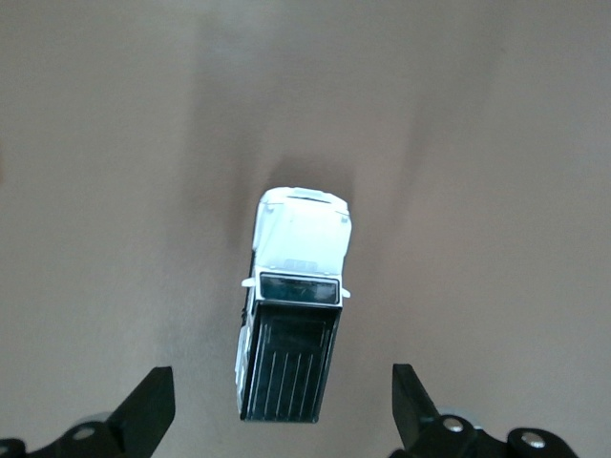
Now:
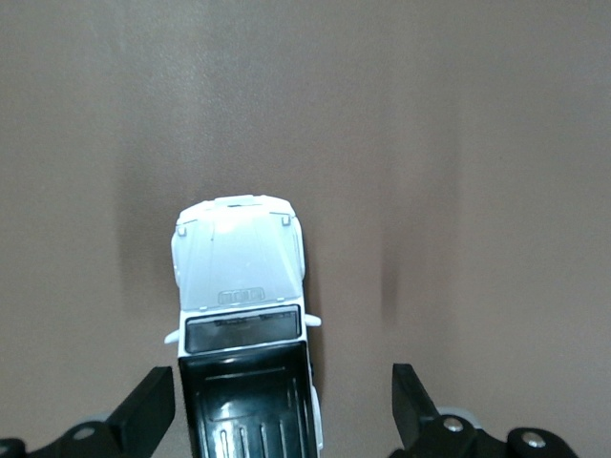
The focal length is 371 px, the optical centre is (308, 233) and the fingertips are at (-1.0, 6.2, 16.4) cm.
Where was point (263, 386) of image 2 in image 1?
[307, 330]
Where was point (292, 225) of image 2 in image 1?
[347, 223]
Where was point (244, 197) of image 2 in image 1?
[316, 192]
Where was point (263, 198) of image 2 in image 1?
[329, 196]
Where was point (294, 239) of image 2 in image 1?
[345, 233]
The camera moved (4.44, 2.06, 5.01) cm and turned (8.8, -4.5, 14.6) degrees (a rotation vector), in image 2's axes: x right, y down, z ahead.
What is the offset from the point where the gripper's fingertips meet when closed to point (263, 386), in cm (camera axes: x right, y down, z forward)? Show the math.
In image 1: (307, 330)
Lens distortion: small
Corrected for the turn = (307, 330) rotated by (-8.8, 4.5, -14.6) degrees = (370, 387)
Disparity in x = 370 - 263 = 107 px
Pixels from centre = 370 - 308 = 62 px
Depth = (focal length × move right - pixels from centre × move ahead) / disparity = (371 × 4.44 - 62 × 5.01) / 107 = (1647.24 - 310.62) / 107 = 1336.62 / 107 = 12.5 cm
Right of the camera = (x - centre x) × depth / focal length = (263 - 308) × 12.5 / 371 = -1.5 cm
Down from the camera = (y - centre y) × depth / focal length = (386 - 233) × 12.5 / 371 = 5.2 cm
From the fingertips = (right, down, depth) - fingertips = (-1.5, 5.2, 12.5) - (-1.0, 6.2, 16.4) = (-0.5, -1.0, -3.9) cm
Is that point where the fingertips would close? maybe
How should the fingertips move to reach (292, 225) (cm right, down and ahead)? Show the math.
In image 1: (347, 223)
Lens distortion: small
Corrected for the turn = (347, 223) rotated by (-8.8, 4.5, -14.6) degrees = (380, 266)
Disparity in x = 380 - 292 = 88 px
Pixels from centre = 380 - 308 = 72 px
Depth = (focal length × move right - pixels from centre × move ahead) / disparity = (371 × 4.44 - 72 × 5.01) / 88 = (1647.24 - 360.72) / 88 = 1286.52 / 88 = 14.6 cm
Right of the camera = (x - centre x) × depth / focal length = (292 - 308) × 14.6 / 371 = -0.6 cm
Down from the camera = (y - centre y) × depth / focal length = (225 - 233) × 14.6 / 371 = -0.3 cm
From the fingertips = (right, down, depth) - fingertips = (-0.6, -0.3, 14.6) - (-1.0, 6.2, 16.4) = (0.4, -6.5, -1.8) cm
Is that point where the fingertips would close? no
